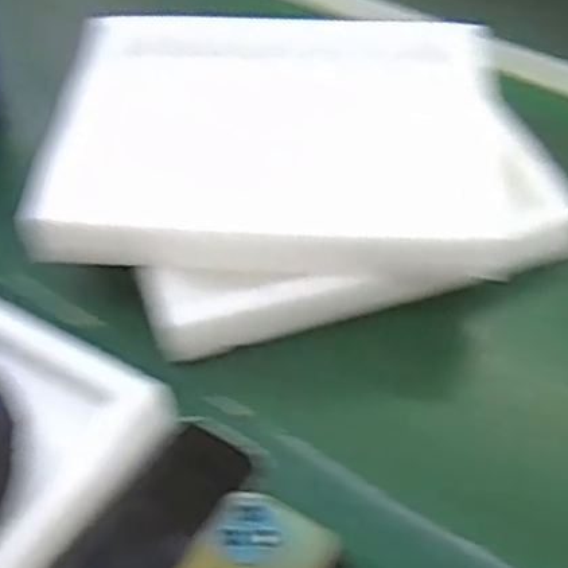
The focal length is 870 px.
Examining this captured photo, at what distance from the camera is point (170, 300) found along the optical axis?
0.67 m

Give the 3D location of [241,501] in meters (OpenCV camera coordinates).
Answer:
(-0.028, 0.142, 0.555)

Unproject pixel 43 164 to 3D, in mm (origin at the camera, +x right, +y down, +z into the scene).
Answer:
(-193, -95, 705)

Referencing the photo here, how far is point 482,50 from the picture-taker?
81.5 cm

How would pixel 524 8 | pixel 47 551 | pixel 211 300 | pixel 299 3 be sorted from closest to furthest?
pixel 47 551, pixel 211 300, pixel 299 3, pixel 524 8

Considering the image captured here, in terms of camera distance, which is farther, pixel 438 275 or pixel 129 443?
pixel 438 275

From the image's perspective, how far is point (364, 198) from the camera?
2.360ft

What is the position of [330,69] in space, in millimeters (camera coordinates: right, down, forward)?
(41, -190, 798)

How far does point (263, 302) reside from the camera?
665mm

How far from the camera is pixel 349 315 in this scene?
701mm

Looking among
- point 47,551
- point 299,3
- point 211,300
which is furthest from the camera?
point 299,3

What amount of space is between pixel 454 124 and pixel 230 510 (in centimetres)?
39.5

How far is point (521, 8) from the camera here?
1.24 m

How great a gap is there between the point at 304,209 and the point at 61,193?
0.19m

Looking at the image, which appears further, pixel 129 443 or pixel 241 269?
pixel 241 269

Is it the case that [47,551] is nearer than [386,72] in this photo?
Yes

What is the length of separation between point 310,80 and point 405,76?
3.32 inches

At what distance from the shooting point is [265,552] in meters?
0.53

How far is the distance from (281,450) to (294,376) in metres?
0.12

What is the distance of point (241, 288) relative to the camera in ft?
2.18

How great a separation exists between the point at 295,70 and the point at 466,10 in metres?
0.54

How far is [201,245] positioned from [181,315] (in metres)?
0.06

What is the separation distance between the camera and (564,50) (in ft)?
3.95
